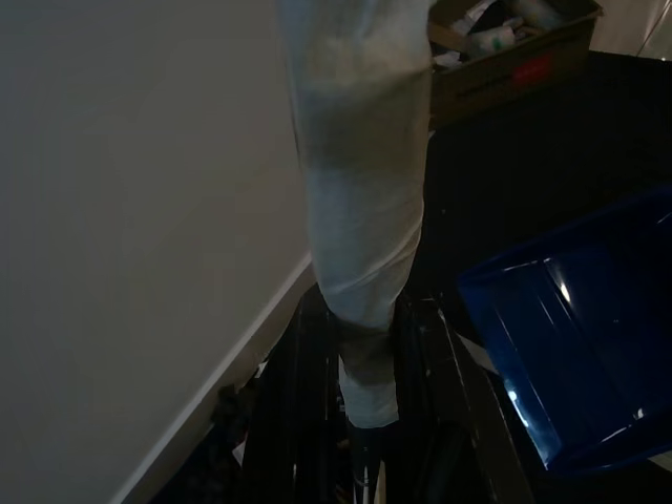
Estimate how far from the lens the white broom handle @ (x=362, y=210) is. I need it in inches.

Close to 2.6 in.

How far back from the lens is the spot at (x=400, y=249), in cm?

It's 7.3 cm away.

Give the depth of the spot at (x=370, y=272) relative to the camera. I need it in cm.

The depth is 7.4 cm.

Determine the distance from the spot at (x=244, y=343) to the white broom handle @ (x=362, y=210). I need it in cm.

83.5 cm

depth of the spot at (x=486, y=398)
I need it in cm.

About 6.9 cm.

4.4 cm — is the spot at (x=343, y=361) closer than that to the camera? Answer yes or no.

No.

